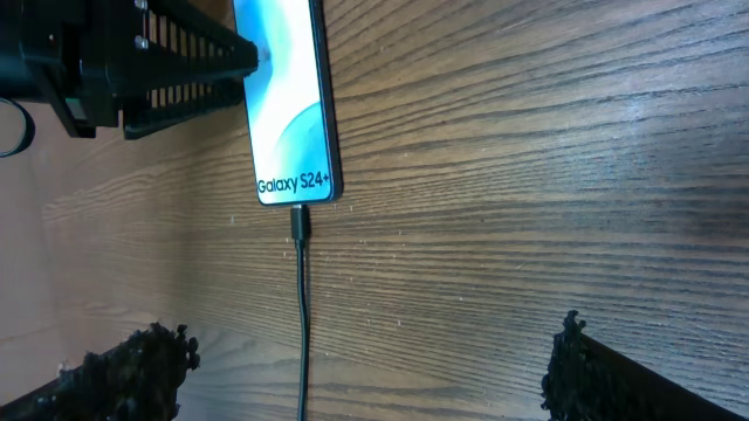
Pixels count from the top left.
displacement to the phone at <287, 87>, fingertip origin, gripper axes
Travel 5.2 cm left, 4.3 cm up and 16.9 cm forward.
